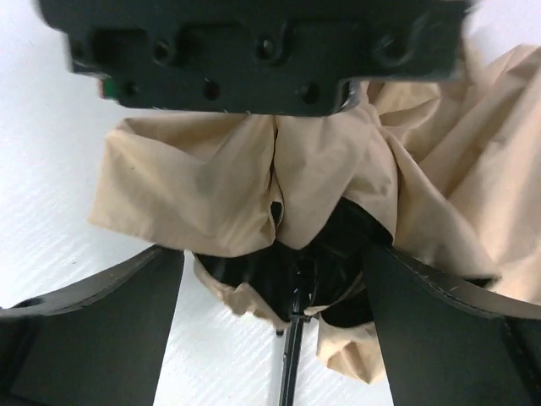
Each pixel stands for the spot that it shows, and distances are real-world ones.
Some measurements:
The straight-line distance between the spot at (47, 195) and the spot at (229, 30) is 5.3 inches.
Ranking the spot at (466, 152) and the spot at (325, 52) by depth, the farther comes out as the spot at (466, 152).
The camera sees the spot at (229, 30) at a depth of 2.7 inches.
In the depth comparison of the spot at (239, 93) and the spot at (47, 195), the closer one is the spot at (239, 93).
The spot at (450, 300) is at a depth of 3.1 inches.
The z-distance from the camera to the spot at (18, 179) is 6.0 inches.
